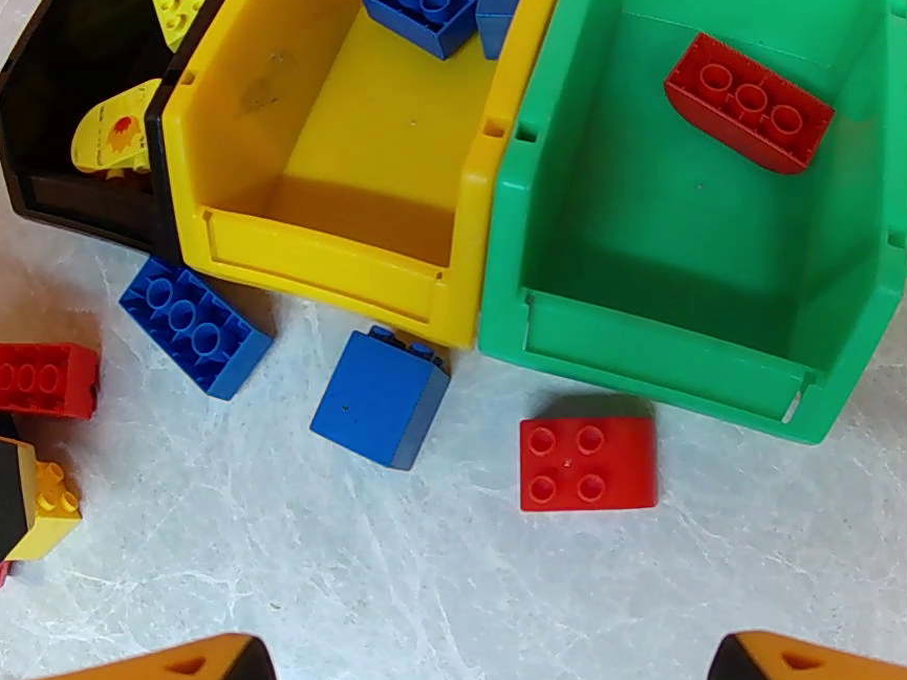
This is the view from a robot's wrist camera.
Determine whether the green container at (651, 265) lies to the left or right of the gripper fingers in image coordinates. right
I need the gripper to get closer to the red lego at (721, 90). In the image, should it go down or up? up
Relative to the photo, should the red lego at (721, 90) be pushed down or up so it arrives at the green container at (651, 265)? down
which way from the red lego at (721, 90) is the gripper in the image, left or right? left
